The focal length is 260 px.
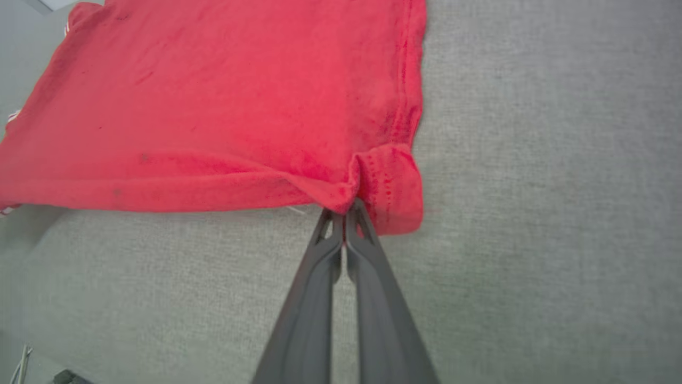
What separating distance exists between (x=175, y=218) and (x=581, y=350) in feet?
0.787

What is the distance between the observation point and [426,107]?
0.161 m

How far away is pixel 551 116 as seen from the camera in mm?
144

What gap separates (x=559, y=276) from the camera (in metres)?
0.121

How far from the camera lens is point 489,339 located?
0.121 metres

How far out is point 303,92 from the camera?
0.182 m

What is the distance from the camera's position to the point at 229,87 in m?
0.203

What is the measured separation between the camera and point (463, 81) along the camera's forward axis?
0.162 meters

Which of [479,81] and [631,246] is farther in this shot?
[479,81]

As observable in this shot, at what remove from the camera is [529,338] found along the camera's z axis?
11.8 cm

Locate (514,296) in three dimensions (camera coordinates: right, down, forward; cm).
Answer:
(8.5, 5.2, 12.3)

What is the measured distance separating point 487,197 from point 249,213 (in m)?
0.140

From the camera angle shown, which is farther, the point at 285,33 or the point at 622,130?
the point at 285,33

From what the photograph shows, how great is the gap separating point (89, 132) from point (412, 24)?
28.6cm

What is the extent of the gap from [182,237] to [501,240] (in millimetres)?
194

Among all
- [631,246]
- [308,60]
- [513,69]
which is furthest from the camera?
[308,60]

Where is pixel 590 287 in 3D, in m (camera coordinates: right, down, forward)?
(0.118, 0.046, 0.117)

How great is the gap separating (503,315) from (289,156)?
0.470 ft

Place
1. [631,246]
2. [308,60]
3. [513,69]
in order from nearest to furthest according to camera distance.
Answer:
[631,246]
[513,69]
[308,60]

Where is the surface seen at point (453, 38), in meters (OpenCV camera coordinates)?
(0.078, -0.104, 0.176)

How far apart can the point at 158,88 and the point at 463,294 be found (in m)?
0.277

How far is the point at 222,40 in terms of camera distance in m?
0.226

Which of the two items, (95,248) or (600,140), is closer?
(600,140)
